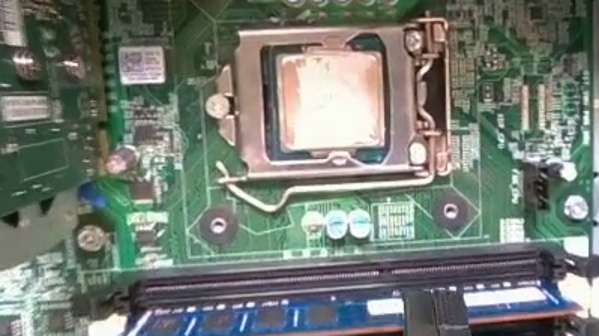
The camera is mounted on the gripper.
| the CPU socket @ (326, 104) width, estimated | 2 inches |
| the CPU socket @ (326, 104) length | 3 inches |
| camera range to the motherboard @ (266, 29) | 7 inches |
